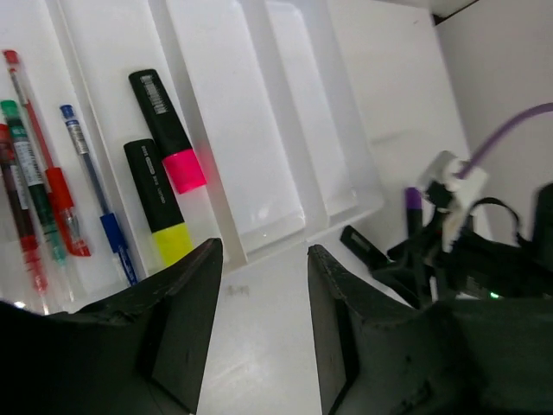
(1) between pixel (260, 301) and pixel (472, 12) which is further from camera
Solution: Pixel (472, 12), I'd say.
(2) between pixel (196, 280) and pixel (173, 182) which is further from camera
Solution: Pixel (173, 182), I'd say.
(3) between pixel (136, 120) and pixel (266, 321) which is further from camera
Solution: Pixel (266, 321), I'd say.
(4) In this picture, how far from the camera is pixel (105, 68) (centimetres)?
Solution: The camera is 26.7 cm from pixel (105, 68).
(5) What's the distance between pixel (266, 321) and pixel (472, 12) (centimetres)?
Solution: About 67.4 cm.
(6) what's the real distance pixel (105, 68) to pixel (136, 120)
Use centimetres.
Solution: Estimated: 4.5 cm.
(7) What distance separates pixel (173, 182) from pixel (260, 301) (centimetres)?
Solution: Around 13.9 cm, point to point.
